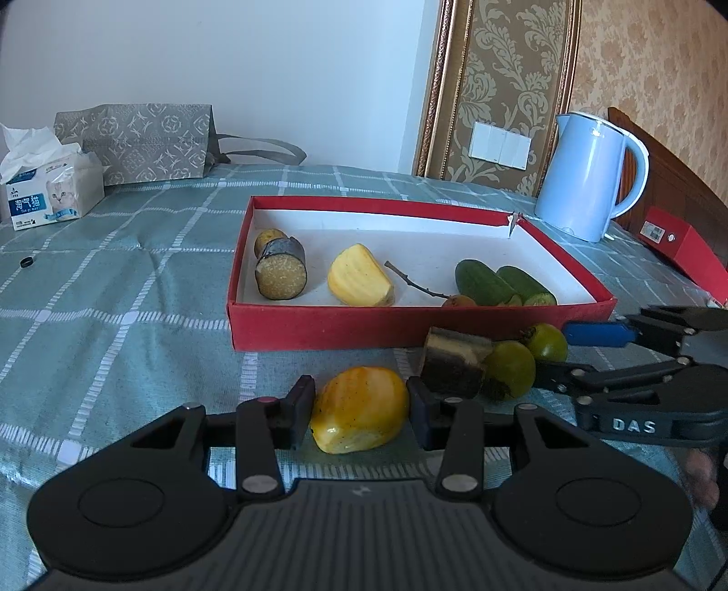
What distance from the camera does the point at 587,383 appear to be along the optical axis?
0.474 feet

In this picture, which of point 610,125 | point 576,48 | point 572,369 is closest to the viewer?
point 572,369

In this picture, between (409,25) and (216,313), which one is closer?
(216,313)

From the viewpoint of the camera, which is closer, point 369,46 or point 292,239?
point 292,239

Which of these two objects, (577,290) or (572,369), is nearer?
(572,369)

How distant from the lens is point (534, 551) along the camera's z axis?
39 millimetres

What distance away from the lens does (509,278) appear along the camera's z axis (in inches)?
10.32

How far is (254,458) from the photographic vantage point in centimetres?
6.9

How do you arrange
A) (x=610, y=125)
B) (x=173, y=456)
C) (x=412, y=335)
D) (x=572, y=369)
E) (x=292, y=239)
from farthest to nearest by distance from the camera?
(x=610, y=125) → (x=292, y=239) → (x=412, y=335) → (x=572, y=369) → (x=173, y=456)

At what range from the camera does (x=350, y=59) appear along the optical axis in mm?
635

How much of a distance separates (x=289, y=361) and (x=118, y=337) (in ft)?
0.378

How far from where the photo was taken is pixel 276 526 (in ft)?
0.158

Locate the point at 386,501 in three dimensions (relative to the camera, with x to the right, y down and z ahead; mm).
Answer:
(5, 37, 56)

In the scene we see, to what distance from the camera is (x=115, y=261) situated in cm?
24.5

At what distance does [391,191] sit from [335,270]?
1.093 ft

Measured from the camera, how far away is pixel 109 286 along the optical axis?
0.708 ft

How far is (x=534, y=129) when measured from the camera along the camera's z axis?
71.1cm

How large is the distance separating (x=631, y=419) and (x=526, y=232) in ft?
1.032

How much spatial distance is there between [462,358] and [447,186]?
55.6 cm

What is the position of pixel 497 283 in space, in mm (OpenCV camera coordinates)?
(101, -14, 238)

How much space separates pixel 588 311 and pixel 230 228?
0.343 metres

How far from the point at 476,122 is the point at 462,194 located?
9.91 inches

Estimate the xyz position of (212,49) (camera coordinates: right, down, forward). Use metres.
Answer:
(-0.333, -0.572, 0.555)
